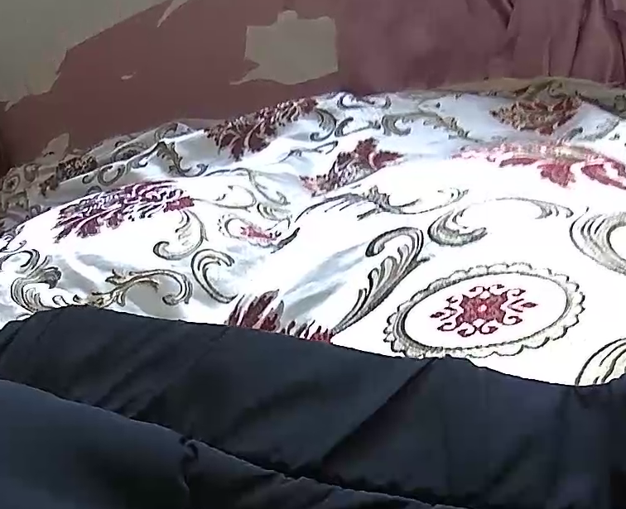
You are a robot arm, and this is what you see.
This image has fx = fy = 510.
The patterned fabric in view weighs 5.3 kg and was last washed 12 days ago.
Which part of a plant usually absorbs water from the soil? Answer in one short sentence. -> A plant's roots usually absorb water from the soil.
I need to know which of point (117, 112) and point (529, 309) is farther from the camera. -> point (117, 112)
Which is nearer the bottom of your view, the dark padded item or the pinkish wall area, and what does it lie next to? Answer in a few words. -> The dark padded item, next to the patterned fabric.
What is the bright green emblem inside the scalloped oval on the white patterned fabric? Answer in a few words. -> The emblem is red, not green.
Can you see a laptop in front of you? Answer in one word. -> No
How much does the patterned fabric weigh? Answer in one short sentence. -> The patterned fabric weighs 5.3 kg.
